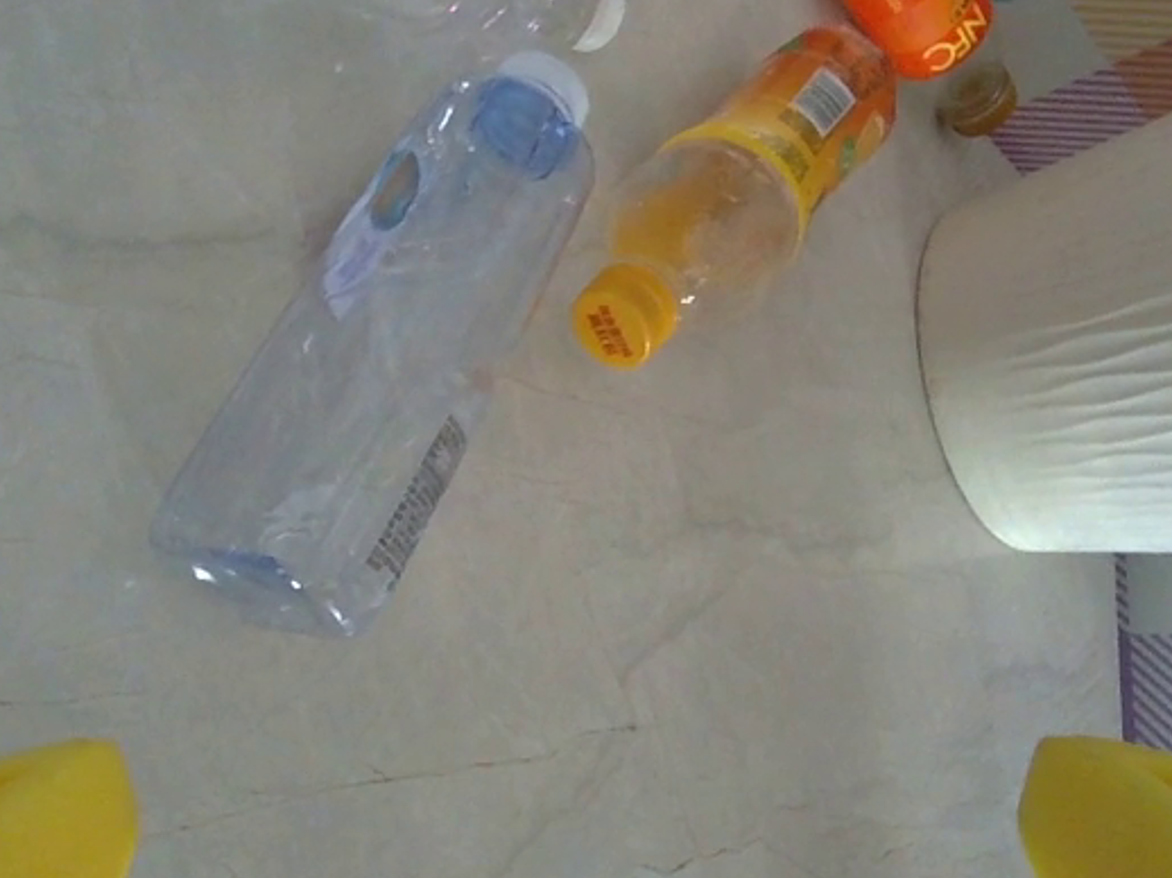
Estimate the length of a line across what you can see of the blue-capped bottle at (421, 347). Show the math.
Physical span: about 5.0 cm
Edges: (314, 280), (487, 388)
Apparent span = sqrt((487 - 314)^2 + (388 - 280)^2) = 204 px
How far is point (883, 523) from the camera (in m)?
0.434
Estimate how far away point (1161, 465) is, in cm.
41.2
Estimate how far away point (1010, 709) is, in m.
0.497
